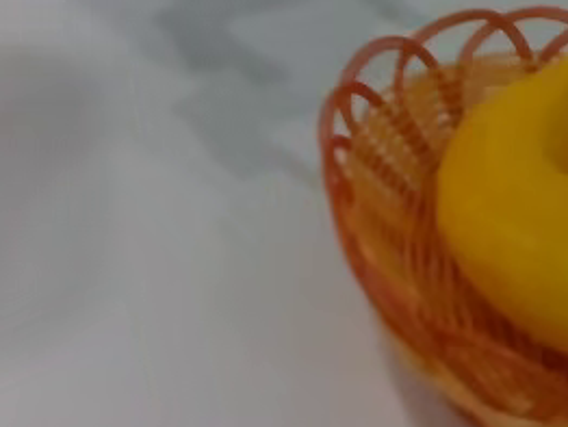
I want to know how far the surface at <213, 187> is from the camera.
Its depth is about 43.1 centimeters.

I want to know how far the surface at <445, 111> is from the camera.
Its depth is about 40.7 centimeters.

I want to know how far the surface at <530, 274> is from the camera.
Its depth is about 30.3 centimeters.

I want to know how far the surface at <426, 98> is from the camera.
Its depth is about 40.5 centimeters.

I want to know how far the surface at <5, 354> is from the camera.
Its depth is about 37.0 centimeters.

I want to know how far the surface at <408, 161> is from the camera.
Its depth is about 39.7 centimeters.

